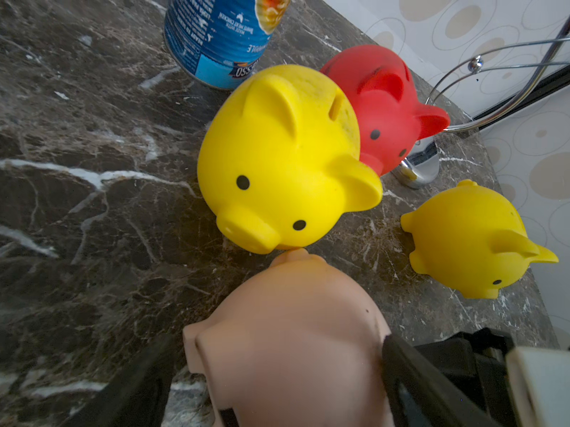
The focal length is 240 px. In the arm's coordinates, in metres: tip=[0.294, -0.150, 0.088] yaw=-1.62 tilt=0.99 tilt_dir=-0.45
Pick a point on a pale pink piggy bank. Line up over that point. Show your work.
Pale pink piggy bank: at (291, 380)
Spot straight below the gripper: (276, 348)
Gap right in the image ≈ 0.001 m
Gap up in the image ≈ -0.009 m
Image right, in the arm's axes = (cos(yaw), sin(yaw)) = (cos(-1.62), sin(-1.62)) = (-0.049, -0.999)
Image up, in the arm's axes = (-sin(yaw), cos(yaw)) = (0.999, -0.049)
Move = gap right × image right + gap up × image up = 0.001 × (-0.049, -0.999) + (-0.009) × (0.999, -0.049) = (-0.009, -0.001) m
New position = tip + move = (0.294, -0.150) + (-0.009, -0.001) = (0.285, -0.151) m
Distance to move = √((-0.009)² + (-0.001)²) = 0.009 m
Lined up to begin with (within 0.02 m)? 0.009 < 0.02, so yes
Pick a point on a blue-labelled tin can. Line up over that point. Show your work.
Blue-labelled tin can: at (218, 33)
Spot straight below the gripper: (276, 348)
Gap right in the image ≈ -0.034 m
Gap up in the image ≈ 0.194 m
Image right, in the arm's axes = (cos(yaw), sin(yaw)) = (cos(-1.62), sin(-1.62)) = (-0.049, -0.999)
Image up, in the arm's axes = (-sin(yaw), cos(yaw)) = (0.999, -0.049)
Move = gap right × image right + gap up × image up = -0.034 × (-0.049, -0.999) + 0.194 × (0.999, -0.049) = (0.195, 0.024) m
New position = tip + move = (0.294, -0.150) + (0.195, 0.024) = (0.489, -0.126) m
Distance to move = √(0.195² + 0.024²) = 0.196 m
Lined up to begin with (within 0.02 m)? 0.196 ≥ 0.02, so no
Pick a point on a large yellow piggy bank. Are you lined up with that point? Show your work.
Large yellow piggy bank: at (475, 249)
Spot straight below the gripper: (276, 348)
Gap right in the image ≈ 0.233 m
Gap up in the image ≈ 0.071 m
Image right, in the arm's axes = (cos(yaw), sin(yaw)) = (cos(-1.62), sin(-1.62)) = (-0.049, -0.999)
Image up, in the arm's axes = (-sin(yaw), cos(yaw)) = (0.999, -0.049)
Move = gap right × image right + gap up × image up = 0.233 × (-0.049, -0.999) + 0.071 × (0.999, -0.049) = (0.060, -0.236) m
New position = tip + move = (0.294, -0.150) + (0.060, -0.236) = (0.354, -0.386) m
Distance to move = √(0.060² + (-0.236)²) = 0.244 m
Lined up (within 0.02 m)? 0.244 ≥ 0.02, so no
